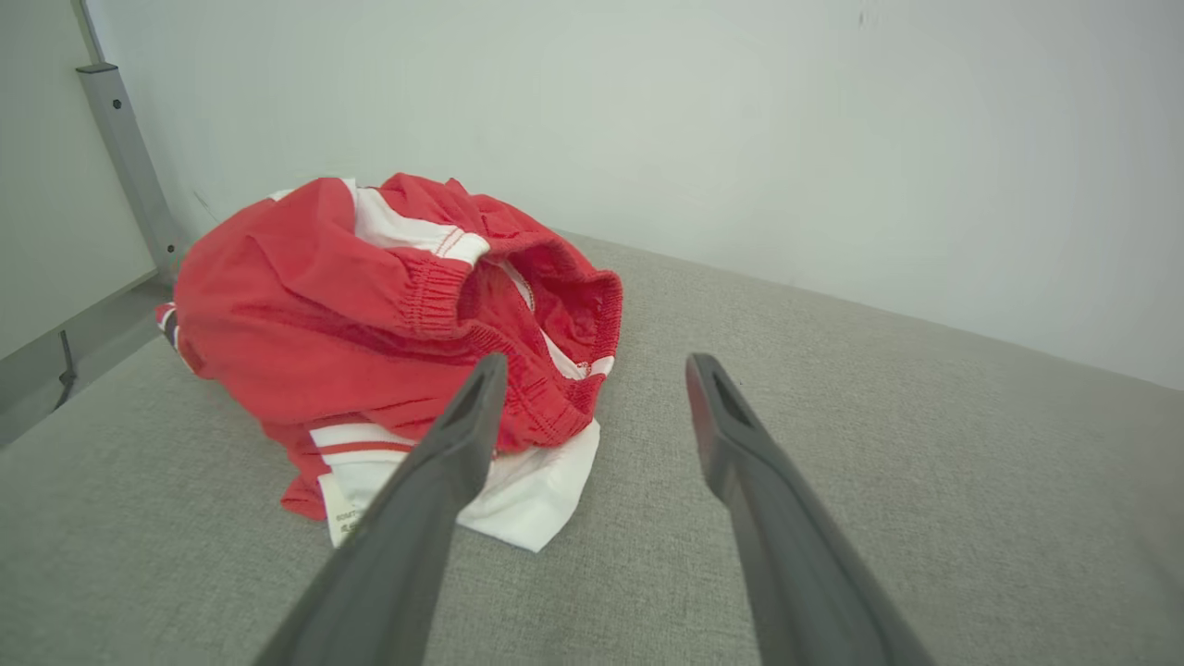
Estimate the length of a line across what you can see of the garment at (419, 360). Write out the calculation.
Physical size ≈ 21.5 cm
Edges: (180, 353), (612, 367)
Size in pixels = √((612 − 180)² + (367 − 353)²) = 432 px
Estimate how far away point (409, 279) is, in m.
0.167
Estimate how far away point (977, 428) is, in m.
0.294
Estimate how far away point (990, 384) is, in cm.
34.8
